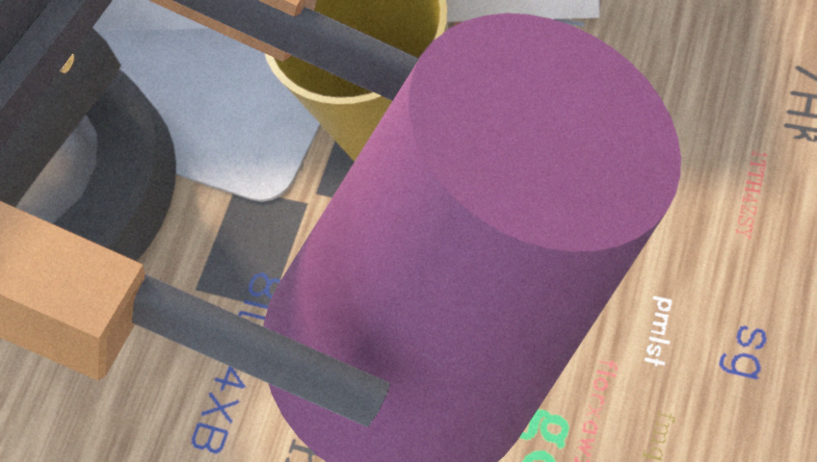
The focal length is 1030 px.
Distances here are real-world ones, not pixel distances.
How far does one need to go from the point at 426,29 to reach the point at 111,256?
0.33 m

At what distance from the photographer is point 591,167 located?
17.3cm

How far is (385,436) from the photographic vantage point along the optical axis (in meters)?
0.22

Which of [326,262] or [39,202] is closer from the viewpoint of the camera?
[326,262]

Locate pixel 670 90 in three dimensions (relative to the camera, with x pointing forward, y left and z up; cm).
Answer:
(51.5, -13.0, 7.0)

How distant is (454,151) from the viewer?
16.8cm

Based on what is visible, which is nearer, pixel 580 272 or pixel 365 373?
pixel 580 272

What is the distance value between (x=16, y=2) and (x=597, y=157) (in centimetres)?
11.4

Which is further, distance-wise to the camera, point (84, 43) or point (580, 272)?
point (84, 43)

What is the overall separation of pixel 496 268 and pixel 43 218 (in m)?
0.39

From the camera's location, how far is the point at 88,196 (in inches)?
20.13

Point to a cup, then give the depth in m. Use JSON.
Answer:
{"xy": [478, 238], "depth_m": 0.165}

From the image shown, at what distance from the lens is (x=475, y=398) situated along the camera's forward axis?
0.664ft

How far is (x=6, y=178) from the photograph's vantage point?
0.45 metres

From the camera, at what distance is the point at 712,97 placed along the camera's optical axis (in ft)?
1.67

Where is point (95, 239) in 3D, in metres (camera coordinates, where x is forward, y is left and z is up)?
(0.501, 0.151, -0.004)

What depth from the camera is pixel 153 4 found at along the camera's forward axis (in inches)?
22.28

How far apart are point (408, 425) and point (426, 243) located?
2.18 inches
